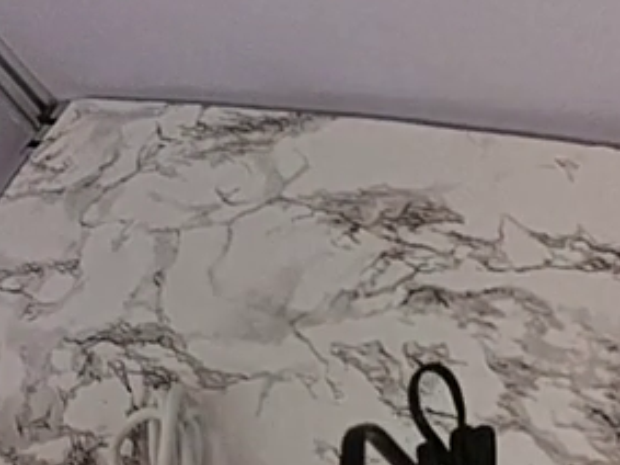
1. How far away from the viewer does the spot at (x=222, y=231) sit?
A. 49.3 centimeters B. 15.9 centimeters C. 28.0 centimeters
A.
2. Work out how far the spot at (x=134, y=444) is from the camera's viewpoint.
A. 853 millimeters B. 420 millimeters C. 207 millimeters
B.
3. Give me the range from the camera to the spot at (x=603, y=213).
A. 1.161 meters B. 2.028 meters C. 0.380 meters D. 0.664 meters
C.
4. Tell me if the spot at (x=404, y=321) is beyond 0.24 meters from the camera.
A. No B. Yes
B.
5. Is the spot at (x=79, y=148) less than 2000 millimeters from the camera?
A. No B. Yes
B.
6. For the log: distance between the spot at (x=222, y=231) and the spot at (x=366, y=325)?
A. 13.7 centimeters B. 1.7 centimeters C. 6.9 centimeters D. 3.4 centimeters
A.
